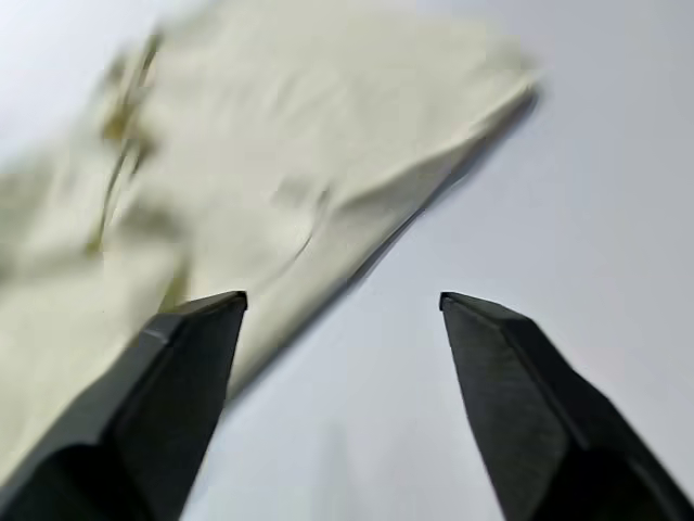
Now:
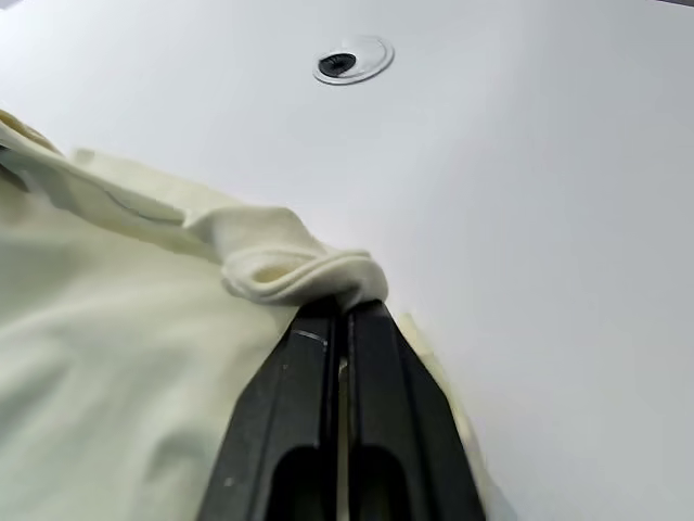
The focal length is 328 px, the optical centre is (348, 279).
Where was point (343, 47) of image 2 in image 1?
out of view
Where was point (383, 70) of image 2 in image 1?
out of view
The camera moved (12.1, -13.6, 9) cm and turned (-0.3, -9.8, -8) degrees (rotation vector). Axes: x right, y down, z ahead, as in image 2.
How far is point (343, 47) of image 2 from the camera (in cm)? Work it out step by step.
Match in image 1: out of view, so can't triangulate
Depth ≈ 25.6 cm
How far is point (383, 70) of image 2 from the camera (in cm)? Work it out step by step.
Match in image 1: out of view, so can't triangulate
Depth ≈ 23.4 cm
